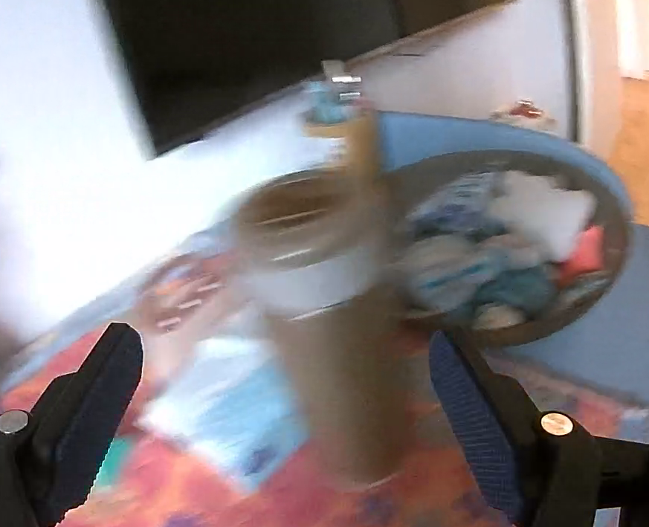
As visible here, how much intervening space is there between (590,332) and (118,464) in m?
0.399

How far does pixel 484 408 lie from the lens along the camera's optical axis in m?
0.086

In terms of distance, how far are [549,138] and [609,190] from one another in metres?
0.135

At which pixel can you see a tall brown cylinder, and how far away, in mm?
(346, 383), 214 mm

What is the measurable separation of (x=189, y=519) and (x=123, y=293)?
0.322 meters

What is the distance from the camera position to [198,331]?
354 millimetres

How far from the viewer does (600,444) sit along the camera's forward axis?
2.84 inches

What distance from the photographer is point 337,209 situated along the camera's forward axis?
0.582 feet

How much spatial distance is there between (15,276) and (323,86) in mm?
443

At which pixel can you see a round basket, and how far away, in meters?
(614, 263), 0.314 meters

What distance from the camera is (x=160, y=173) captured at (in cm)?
54.2

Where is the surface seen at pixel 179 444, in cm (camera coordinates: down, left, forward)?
(14.6, 11.0, 32.9)

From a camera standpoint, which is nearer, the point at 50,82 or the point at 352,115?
the point at 50,82

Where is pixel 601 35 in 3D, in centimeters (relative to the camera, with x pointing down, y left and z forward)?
(-94.2, -125.5, 155.5)

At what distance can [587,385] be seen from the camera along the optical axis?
0.297 m

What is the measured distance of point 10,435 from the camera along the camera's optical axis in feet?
0.213

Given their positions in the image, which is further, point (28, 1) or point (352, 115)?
point (352, 115)

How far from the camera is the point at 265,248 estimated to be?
170 mm

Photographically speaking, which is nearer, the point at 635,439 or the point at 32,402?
the point at 635,439
